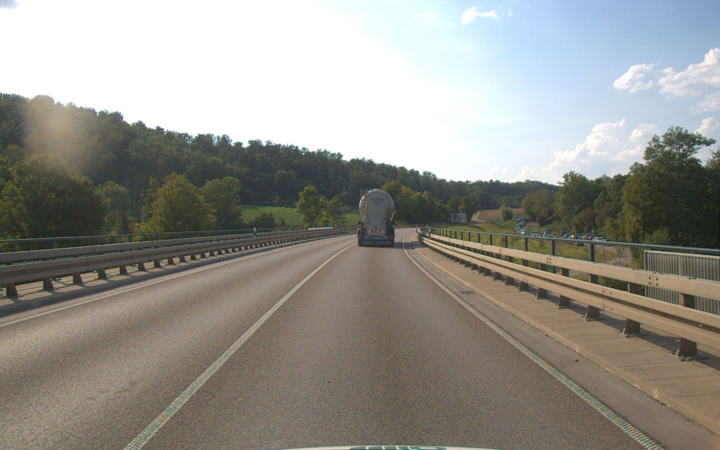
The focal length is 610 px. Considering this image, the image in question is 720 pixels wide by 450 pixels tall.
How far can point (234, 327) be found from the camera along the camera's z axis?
8.06 meters

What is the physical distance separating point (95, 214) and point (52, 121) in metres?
25.1

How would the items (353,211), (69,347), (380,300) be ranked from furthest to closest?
(353,211) > (380,300) > (69,347)

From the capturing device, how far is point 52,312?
9156mm

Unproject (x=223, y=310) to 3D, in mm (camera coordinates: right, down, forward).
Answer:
(-2223, 1334, 9472)

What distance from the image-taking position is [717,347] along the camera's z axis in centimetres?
617

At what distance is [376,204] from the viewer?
1613 inches

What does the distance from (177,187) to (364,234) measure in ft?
124

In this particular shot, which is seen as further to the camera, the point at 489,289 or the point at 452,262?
the point at 452,262

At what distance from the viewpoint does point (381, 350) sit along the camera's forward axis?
6.80 metres

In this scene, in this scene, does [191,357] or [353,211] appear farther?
[353,211]

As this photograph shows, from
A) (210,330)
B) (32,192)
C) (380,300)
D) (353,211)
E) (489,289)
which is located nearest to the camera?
(210,330)

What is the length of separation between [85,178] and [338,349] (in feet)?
168

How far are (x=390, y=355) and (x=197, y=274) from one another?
33.8 feet

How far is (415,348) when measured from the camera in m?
6.85

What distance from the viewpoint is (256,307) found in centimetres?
986

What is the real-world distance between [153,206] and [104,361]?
6973 centimetres

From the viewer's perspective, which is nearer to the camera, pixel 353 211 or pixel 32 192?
pixel 353 211

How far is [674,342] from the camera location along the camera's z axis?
6.52 metres

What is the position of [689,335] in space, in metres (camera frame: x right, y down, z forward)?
(3.48, 1.17, 6.53)

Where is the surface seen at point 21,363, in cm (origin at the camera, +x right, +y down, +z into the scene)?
(-338, 133, 594)

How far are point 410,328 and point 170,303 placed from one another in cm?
445

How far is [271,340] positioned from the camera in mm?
7174
